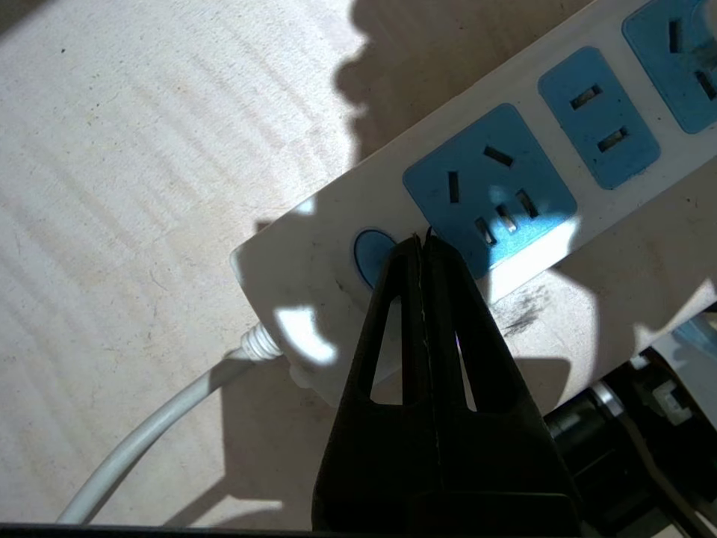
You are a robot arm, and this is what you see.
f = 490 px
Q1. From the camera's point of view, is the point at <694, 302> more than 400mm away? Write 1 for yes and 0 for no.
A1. 0

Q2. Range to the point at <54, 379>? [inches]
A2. Around 7.1in.

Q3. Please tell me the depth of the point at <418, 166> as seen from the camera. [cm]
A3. Around 13.5cm.

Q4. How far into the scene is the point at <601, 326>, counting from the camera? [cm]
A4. Around 15.8cm.

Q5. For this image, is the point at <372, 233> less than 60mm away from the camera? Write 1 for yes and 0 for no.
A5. 0

